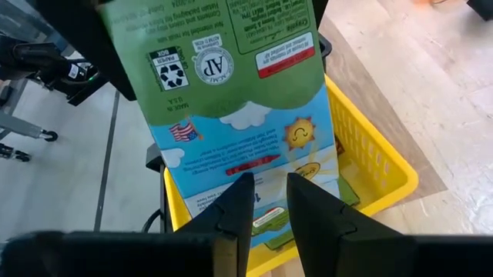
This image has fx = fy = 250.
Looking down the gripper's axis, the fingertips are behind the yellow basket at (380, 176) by 0.039 m.
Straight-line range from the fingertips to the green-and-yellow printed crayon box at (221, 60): 0.055 m.
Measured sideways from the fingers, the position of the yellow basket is 0.072 m to the right.
